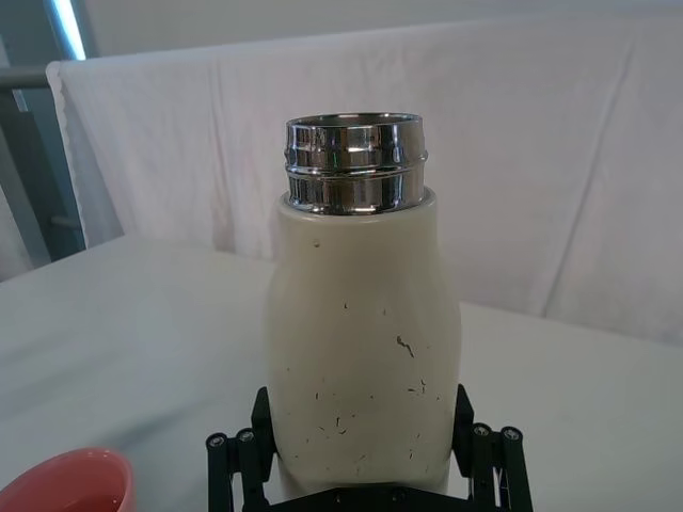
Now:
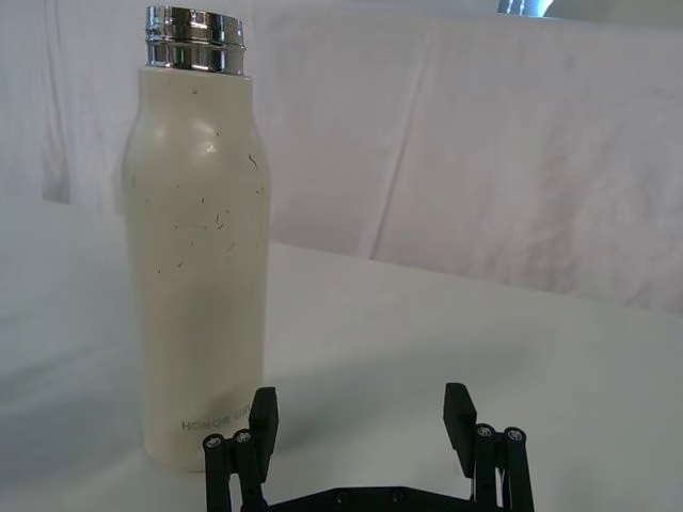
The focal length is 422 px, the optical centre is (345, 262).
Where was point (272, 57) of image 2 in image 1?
[425, 93]
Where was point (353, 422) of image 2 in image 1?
out of view
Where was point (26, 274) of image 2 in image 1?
[206, 346]
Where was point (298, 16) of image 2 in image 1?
[454, 45]
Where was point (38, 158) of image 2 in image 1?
[209, 208]
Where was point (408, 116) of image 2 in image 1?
[596, 146]
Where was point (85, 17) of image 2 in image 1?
[243, 78]
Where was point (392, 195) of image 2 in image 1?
[574, 239]
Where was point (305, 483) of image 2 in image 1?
out of view
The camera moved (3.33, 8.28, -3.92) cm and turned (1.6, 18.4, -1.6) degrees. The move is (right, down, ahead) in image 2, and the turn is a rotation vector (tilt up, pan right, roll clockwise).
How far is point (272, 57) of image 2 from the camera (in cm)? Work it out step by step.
In image 1: (425, 93)
Lens distortion: small
Without the rotation = (425, 93) rotated by (-1.6, -18.4, 1.6) degrees = (293, 109)
Disparity in y = 109 - 57 = 52 px
Pixels from centre = 109 - 262 = -153 px
Depth = (focal length * move down - pixels from centre * move ahead) / disparity = (422 * 8.28 - (-153) * (-3.92)) / 52 = (3494.16 - 599.76) / 52 = 2894.4 / 52 = 55.7 cm
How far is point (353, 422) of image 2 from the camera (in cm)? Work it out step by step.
In image 1: out of view, so can't triangulate
Depth ~ 27.8 cm
